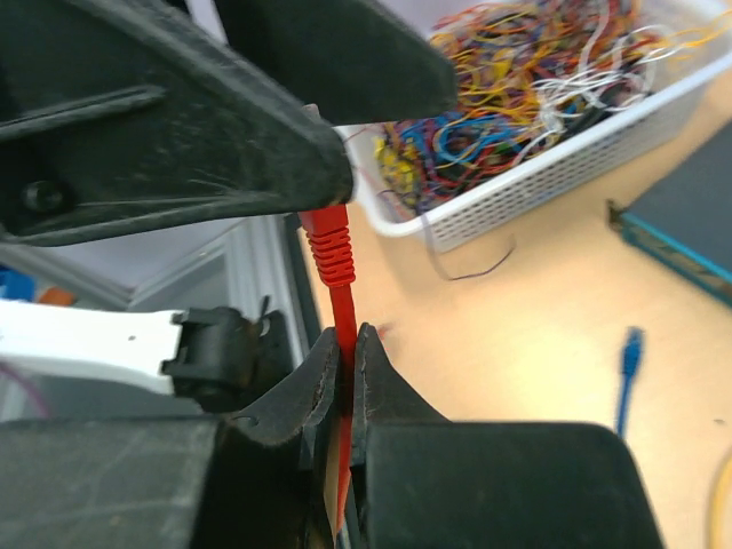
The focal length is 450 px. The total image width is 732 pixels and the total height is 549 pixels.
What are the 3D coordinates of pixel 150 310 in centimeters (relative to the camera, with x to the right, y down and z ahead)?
(-33.5, 5.0, 69.2)

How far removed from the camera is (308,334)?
0.53 metres

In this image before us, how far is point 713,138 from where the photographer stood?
37.9cm

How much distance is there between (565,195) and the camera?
46.5 centimetres

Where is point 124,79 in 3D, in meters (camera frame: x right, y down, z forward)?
(-0.046, -0.037, 0.084)

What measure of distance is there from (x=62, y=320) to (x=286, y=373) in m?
0.22

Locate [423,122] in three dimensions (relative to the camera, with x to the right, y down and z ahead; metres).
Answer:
(0.057, -0.160, 0.467)

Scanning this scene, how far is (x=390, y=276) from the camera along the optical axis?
1.699 feet

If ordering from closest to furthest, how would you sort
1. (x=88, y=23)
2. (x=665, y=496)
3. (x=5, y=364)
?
1. (x=88, y=23)
2. (x=665, y=496)
3. (x=5, y=364)

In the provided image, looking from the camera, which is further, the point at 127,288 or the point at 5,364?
the point at 127,288

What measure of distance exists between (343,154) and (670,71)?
0.42 m

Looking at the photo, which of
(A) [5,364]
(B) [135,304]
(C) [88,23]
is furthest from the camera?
(B) [135,304]

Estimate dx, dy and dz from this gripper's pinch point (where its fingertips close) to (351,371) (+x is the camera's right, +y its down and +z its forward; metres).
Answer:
(0.001, 0.002, -0.048)

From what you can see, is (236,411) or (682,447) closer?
(682,447)

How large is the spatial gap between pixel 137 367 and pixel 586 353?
0.38 metres

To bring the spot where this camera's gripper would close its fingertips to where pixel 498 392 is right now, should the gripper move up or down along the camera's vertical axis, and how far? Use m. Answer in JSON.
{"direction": "down", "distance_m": 0.084}

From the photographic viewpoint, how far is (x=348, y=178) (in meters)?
0.08

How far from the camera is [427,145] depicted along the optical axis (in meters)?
0.46

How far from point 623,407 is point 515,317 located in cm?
11.8

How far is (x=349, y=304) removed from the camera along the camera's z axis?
0.403 ft

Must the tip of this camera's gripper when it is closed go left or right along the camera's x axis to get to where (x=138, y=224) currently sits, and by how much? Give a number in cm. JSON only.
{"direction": "left", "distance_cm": 4.4}

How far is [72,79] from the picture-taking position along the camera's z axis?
8.7 cm

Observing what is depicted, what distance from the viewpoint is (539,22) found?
47.4cm

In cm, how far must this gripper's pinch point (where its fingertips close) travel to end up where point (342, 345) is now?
2.7

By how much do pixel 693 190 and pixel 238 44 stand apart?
0.38 metres

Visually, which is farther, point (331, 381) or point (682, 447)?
point (682, 447)

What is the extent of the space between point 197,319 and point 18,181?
0.32 metres
